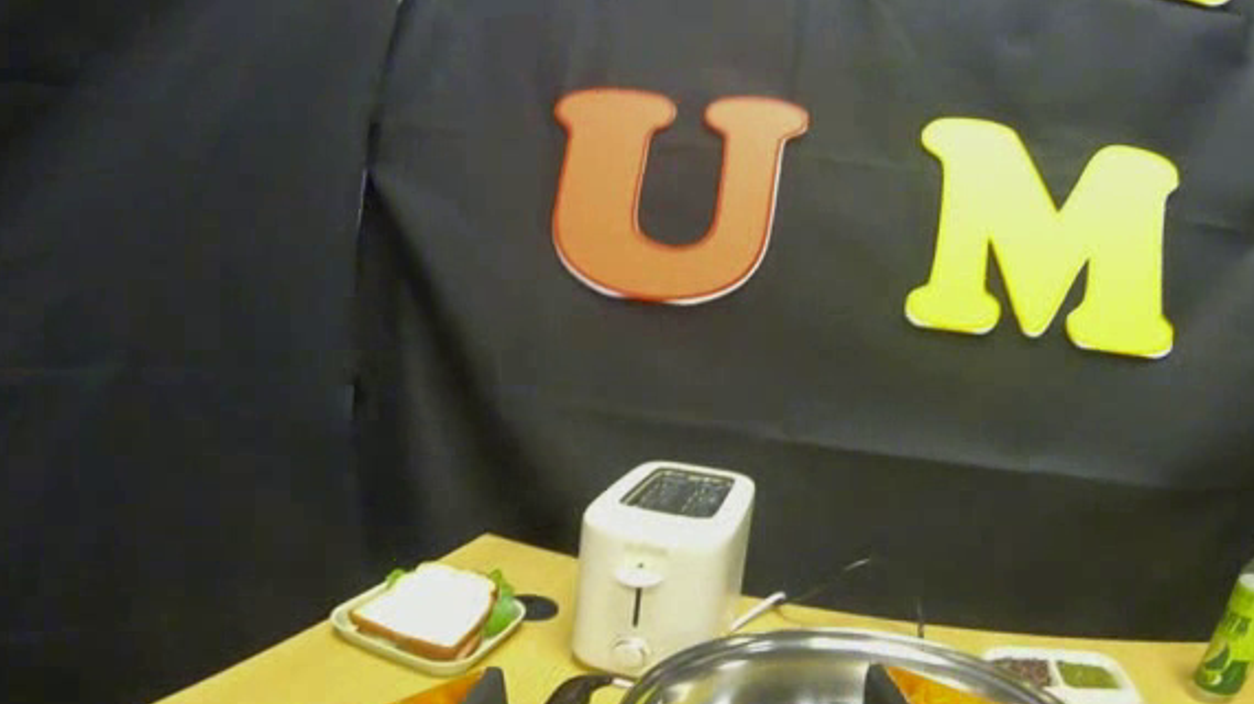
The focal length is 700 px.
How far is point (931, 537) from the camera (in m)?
0.768
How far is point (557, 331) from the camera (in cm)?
84.2
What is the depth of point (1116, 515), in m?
0.712
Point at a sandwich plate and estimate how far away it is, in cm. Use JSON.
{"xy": [502, 606], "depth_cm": 56.6}
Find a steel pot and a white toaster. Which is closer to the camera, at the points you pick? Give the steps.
Steel pot: pixel (757, 683), depth ~ 38.6 cm
White toaster: pixel (669, 518), depth ~ 53.6 cm
Depths: 38.6 < 53.6
Closer to the camera: steel pot
